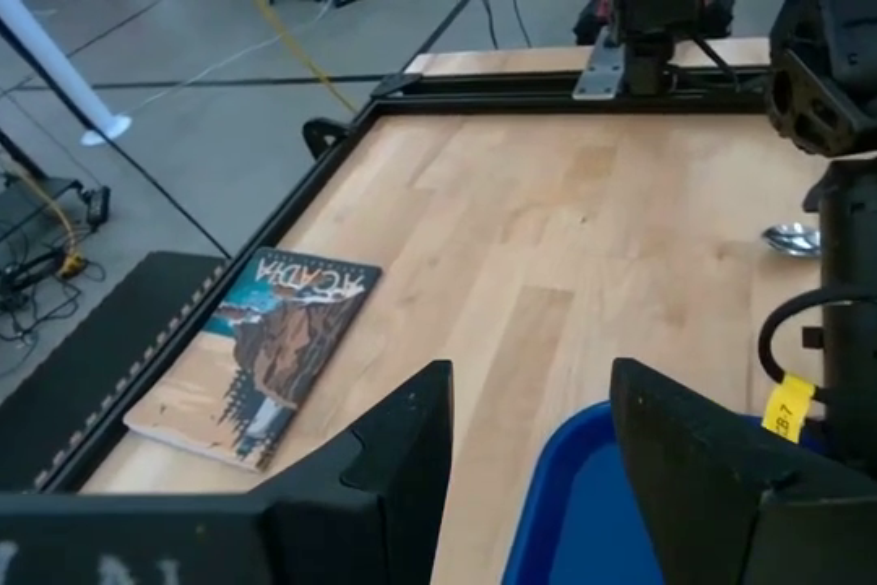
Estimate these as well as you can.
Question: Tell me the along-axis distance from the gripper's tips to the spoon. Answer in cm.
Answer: 32.9

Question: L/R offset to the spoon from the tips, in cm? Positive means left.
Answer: -24.5

